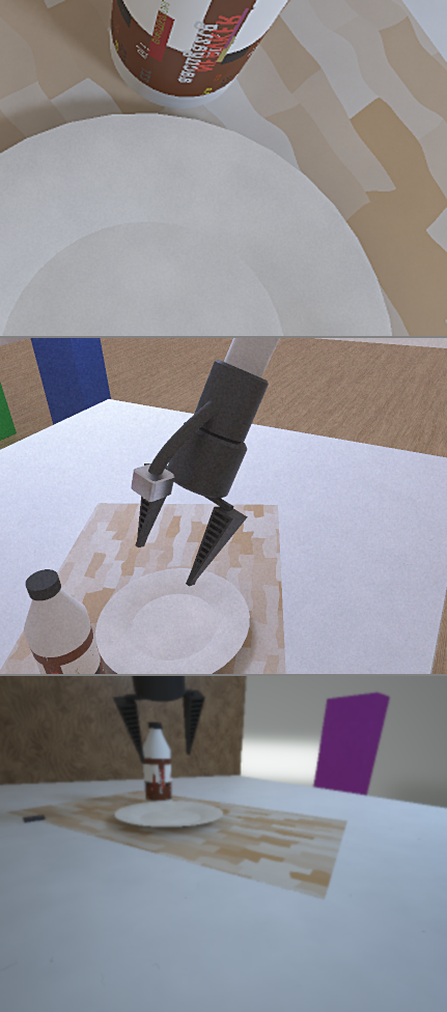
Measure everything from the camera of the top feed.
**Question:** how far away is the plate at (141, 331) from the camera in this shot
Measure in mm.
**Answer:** Around 220 millimetres.

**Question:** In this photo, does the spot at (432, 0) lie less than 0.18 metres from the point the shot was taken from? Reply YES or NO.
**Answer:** NO.

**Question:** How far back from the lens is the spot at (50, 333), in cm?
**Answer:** Around 21.1 centimetres.

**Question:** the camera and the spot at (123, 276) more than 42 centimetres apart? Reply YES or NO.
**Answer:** NO.

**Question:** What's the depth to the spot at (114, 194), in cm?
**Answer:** Around 22.5 centimetres.

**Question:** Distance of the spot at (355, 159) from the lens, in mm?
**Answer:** Around 266 millimetres.

